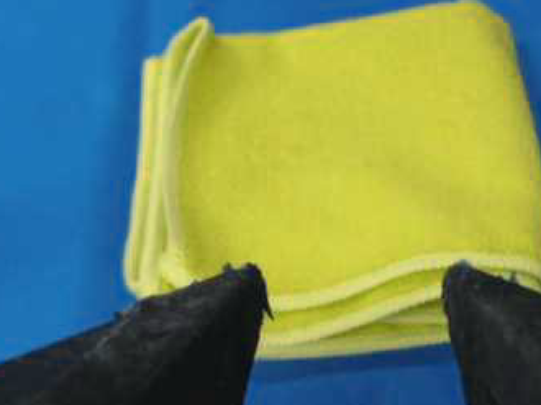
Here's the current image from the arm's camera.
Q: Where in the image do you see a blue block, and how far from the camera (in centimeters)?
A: I can't find the blue block in this picture.
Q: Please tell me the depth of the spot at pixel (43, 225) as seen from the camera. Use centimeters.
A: I'd estimate 41.0 centimetres.
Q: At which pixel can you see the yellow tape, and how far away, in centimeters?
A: No yellow tape in view, so I can't say.
